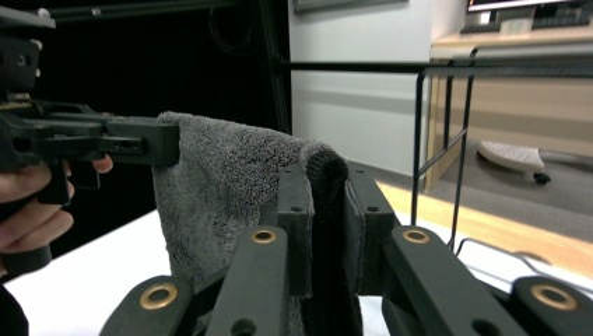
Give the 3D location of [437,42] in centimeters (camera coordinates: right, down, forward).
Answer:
(60.9, -54.2, 129.5)

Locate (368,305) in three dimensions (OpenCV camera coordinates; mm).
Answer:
(84, 156, 345)

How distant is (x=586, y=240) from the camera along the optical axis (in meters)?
1.176

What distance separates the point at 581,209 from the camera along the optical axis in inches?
52.37

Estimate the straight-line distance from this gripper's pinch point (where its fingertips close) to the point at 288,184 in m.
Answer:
0.023

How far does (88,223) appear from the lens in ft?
4.206

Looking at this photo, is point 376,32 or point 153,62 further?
point 376,32

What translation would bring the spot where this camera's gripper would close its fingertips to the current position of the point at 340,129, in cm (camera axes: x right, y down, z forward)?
(26.2, -24.3, 170.4)

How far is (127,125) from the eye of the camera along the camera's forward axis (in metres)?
0.172

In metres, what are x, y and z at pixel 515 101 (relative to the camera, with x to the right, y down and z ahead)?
(0.884, -0.270, 1.208)

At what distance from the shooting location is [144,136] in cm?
17.3

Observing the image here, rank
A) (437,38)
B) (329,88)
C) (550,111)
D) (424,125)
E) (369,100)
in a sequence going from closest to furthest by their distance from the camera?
(550,111), (437,38), (424,125), (369,100), (329,88)

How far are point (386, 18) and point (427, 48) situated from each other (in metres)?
0.230

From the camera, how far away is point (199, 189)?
0.165 metres

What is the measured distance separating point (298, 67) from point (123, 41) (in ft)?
2.437

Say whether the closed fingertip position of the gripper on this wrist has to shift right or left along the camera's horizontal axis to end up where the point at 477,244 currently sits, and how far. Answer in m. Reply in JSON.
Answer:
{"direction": "right", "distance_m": 0.239}

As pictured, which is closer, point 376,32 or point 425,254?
point 425,254

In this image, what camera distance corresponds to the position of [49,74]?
3.397 ft

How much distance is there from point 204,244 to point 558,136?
1464 millimetres

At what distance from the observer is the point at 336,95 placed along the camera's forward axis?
174.2 cm

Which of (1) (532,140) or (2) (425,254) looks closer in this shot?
(2) (425,254)

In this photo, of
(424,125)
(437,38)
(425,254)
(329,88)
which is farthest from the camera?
(329,88)

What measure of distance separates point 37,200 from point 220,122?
0.135m

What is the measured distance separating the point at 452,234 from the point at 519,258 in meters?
0.121

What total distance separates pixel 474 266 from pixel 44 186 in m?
0.437

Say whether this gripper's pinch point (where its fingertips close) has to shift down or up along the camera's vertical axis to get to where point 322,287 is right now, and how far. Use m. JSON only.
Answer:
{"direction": "down", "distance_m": 0.028}

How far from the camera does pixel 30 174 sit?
0.551ft
